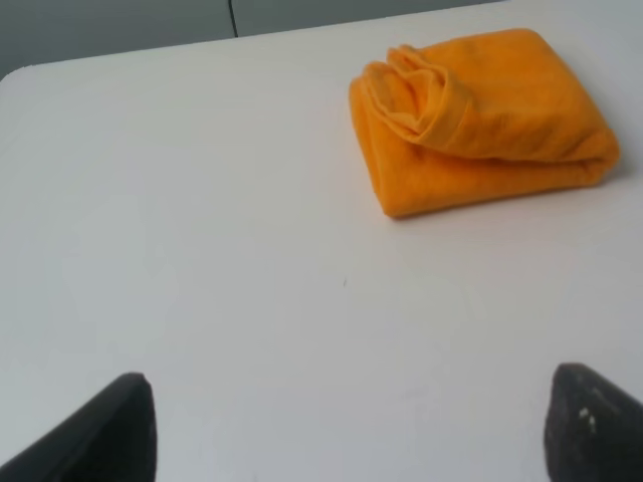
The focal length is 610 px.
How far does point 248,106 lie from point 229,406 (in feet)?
0.99

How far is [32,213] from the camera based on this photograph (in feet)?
1.66

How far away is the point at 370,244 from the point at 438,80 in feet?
0.44

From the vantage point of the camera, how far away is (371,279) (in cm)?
44.4

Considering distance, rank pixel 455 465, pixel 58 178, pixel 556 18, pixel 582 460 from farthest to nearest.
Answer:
pixel 556 18 > pixel 58 178 > pixel 455 465 > pixel 582 460

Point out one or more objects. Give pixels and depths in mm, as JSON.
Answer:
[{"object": "towel", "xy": [482, 115], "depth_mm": 439}]

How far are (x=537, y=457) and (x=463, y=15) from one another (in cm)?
47.3

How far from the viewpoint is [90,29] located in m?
0.76

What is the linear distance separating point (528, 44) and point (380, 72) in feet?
0.44

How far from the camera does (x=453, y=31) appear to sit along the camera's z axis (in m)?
0.64

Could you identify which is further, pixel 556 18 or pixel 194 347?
pixel 556 18

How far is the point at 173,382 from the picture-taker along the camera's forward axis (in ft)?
1.31

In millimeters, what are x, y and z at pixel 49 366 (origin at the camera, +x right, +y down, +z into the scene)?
(-181, 85, 413)

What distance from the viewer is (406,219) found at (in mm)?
479

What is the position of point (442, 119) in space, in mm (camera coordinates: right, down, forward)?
(86, -84, 434)

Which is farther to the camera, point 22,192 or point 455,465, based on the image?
point 22,192

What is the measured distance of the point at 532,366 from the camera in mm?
394

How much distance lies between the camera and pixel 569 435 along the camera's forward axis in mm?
98
